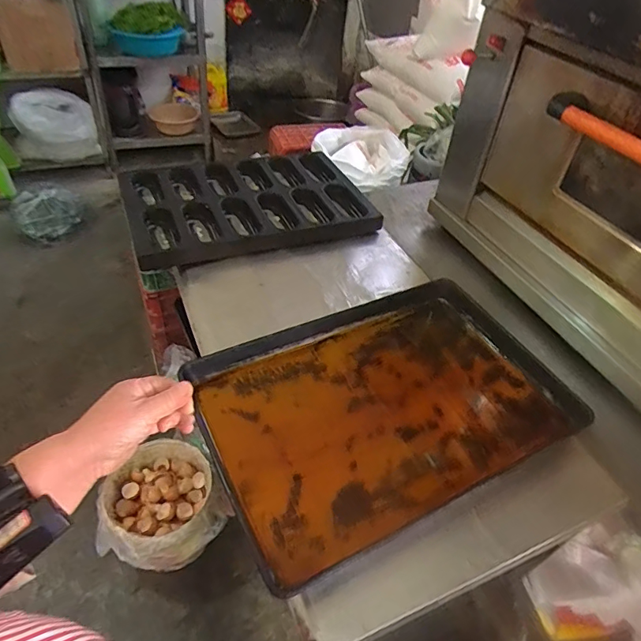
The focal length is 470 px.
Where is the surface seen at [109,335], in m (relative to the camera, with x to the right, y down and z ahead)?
(-0.821, 0.060, 1.835)

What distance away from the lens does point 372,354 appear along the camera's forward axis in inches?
35.47

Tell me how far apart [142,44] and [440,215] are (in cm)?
200.9

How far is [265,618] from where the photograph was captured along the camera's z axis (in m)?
1.23

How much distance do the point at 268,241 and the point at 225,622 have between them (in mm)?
981

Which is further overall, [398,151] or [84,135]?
[84,135]

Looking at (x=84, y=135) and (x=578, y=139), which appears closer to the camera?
(x=578, y=139)

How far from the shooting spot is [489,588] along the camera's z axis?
3.854 feet

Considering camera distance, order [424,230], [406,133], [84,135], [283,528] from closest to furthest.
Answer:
[283,528], [424,230], [406,133], [84,135]

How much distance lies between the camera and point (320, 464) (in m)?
0.75

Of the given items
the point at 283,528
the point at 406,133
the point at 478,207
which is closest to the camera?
the point at 283,528

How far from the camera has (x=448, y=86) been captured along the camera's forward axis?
6.807ft

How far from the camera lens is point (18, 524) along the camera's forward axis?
1.180 feet

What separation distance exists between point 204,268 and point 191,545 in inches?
27.24

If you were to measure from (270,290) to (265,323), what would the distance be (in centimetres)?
7.3

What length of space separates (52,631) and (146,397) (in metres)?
0.21

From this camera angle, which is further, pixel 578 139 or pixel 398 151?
pixel 398 151

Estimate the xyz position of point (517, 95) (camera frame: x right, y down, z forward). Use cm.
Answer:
(42.4, -48.5, 101.5)

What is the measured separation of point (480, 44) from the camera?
40.62 inches

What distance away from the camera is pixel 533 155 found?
1021mm

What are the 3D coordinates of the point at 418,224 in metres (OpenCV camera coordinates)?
(0.292, -0.285, 1.402)

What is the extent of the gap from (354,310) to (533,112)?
0.56m

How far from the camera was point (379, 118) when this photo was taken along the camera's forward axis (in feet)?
8.23
